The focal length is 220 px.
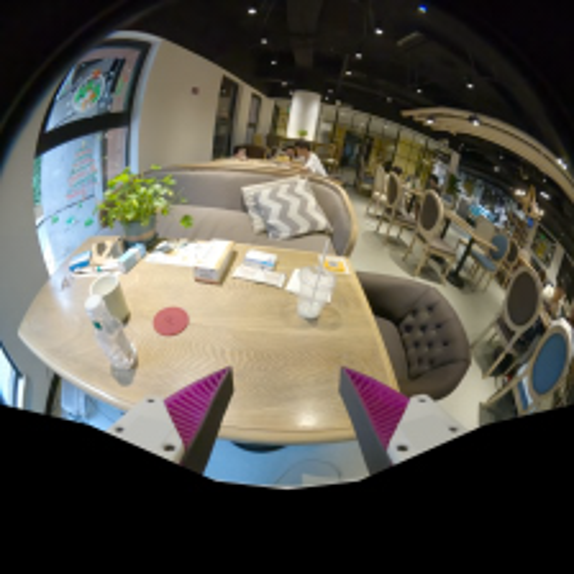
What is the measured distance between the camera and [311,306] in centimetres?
51.5

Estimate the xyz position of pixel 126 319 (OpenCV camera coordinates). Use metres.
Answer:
(-0.390, 0.080, 0.436)

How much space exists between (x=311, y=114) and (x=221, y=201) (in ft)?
13.842

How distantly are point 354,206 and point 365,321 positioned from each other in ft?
13.927

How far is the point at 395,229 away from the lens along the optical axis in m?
3.569

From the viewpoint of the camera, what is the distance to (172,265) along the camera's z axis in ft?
2.068

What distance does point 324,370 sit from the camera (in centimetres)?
42.8

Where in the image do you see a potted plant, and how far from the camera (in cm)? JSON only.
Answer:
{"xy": [134, 198], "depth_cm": 54.4}

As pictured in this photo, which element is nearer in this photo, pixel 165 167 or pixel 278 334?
pixel 278 334

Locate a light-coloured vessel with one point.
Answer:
[108,306]

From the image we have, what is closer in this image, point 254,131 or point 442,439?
point 442,439

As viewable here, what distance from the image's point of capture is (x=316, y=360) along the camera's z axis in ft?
1.467

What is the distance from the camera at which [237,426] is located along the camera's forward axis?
0.311m

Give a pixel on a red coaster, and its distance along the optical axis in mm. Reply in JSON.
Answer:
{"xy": [172, 321], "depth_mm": 460}

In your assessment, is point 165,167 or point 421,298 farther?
point 165,167

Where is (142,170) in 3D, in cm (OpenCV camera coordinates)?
(-136.9, -109.2, 155.5)

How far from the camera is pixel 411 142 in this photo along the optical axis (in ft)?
14.948

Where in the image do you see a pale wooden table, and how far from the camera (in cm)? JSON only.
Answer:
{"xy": [244, 321], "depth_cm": 50.4}

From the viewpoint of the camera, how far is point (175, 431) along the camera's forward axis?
72 mm

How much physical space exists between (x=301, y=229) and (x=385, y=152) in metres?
5.633

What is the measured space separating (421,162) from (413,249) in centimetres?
404.8
